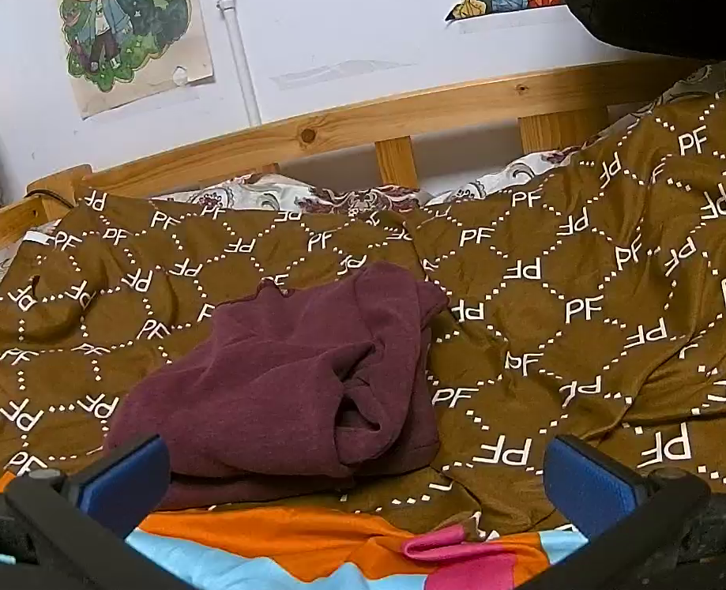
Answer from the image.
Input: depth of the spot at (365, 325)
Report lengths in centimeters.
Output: ~42.3 cm.
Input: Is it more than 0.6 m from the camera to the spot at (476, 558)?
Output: No.
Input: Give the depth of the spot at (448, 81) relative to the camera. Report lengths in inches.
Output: ~30.2 in.
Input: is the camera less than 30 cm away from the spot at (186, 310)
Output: No.
